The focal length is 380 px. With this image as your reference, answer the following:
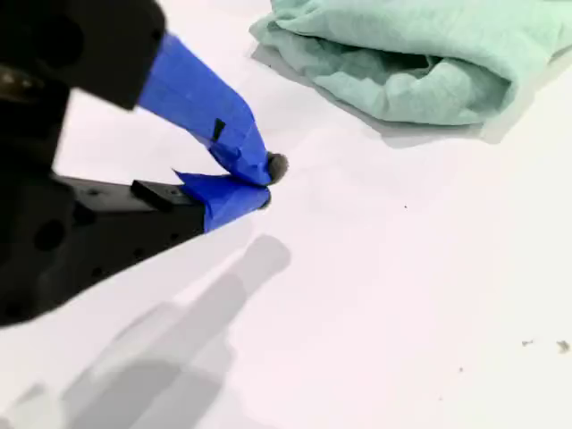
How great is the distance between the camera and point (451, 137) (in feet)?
0.516

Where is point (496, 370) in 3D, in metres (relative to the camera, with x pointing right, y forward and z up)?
(0.047, 0.097, -0.044)

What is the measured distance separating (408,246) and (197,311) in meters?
0.079

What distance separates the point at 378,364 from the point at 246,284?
0.183ft

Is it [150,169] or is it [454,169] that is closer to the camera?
[454,169]

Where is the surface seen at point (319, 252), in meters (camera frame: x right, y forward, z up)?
(0.005, 0.139, -0.018)

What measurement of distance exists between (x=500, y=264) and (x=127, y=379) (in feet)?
0.407

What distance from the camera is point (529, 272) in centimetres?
11.0

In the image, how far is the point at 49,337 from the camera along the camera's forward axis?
6.02 inches

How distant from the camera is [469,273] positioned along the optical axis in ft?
0.381

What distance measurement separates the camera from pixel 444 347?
0.104 meters

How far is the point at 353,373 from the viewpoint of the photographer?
0.350 feet

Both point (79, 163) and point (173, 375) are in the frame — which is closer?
point (173, 375)

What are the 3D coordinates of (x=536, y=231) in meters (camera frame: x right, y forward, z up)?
(0.069, 0.118, -0.008)

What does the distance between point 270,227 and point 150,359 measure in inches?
2.56

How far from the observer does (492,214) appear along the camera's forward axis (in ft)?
0.415

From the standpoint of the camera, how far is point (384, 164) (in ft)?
0.525

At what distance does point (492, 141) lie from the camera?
147mm

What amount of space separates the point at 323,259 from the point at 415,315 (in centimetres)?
3.8

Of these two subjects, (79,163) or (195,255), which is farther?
(79,163)
